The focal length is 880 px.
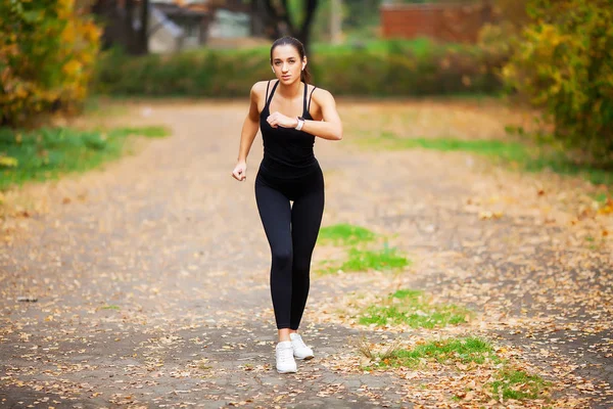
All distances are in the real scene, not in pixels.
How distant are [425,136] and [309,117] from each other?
590 inches

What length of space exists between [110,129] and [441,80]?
1360 cm

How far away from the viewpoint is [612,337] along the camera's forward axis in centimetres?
598

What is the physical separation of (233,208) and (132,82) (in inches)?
826

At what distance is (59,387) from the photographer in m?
5.08

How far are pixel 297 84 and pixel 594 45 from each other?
853 centimetres

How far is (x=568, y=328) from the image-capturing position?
6234mm

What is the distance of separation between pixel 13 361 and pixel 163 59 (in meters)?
27.4

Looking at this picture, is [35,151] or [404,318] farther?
[35,151]

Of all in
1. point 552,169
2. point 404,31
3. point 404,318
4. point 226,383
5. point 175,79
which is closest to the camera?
point 226,383

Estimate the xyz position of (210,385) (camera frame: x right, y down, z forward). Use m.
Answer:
(-0.55, 1.05, 5.12)

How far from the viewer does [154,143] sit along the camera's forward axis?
18500 millimetres

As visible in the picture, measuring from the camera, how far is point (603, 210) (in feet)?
34.4

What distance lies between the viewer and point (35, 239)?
9.47 m

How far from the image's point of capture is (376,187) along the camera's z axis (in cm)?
1310

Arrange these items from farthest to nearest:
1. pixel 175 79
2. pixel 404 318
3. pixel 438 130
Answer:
pixel 175 79
pixel 438 130
pixel 404 318

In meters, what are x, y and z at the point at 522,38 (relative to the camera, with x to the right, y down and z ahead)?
(4.75, -3.65, 19.41)

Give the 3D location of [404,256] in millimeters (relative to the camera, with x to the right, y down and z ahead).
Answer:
(970, 513, 8789)

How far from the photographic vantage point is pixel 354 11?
73.7 m

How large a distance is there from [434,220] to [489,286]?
3.14m

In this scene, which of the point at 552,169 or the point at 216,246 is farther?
the point at 552,169

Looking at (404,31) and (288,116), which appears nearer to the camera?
(288,116)

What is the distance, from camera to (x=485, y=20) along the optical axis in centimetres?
3550
